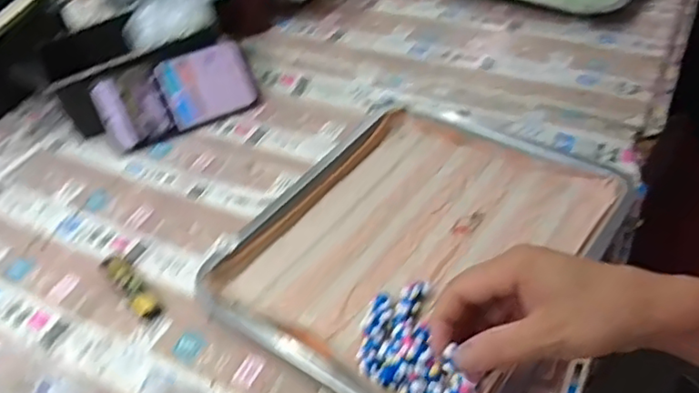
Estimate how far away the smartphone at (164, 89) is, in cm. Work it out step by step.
Opposite edges: (100, 121), (250, 67)
True size parallel to the image plane ≈ 17.0 cm
Size in the image = √((250 − 100)² + (121 − 67)²) = 159 px
Focal length ≈ 620 px
Distance from the camera = focal length × true size ÷ size in the image = 620 × 17.0 ÷ 159 = 66.3 cm
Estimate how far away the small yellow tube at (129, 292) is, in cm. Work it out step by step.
Opposite edges: (108, 256), (156, 319)
True size parallel to the image plane ≈ 6.6 cm
Size in the image = √((156 − 108)² + (319 − 256)²) = 79 px
Distance from the camera = focal length × true size ÷ size in the image = 620 × 6.6 ÷ 79 = 51.8 cm
